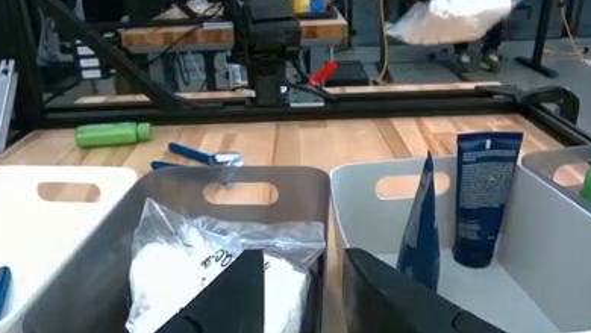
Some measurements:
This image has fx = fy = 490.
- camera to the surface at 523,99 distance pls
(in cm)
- 72.2 centimetres
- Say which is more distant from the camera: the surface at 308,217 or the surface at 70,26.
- the surface at 70,26
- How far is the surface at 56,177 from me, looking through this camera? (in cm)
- 38.1 centimetres
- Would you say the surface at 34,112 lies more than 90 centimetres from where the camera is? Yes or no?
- no
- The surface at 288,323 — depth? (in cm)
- 26.5 centimetres
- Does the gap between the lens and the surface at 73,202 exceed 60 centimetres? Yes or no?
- no
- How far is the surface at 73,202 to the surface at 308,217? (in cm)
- 19.1 centimetres
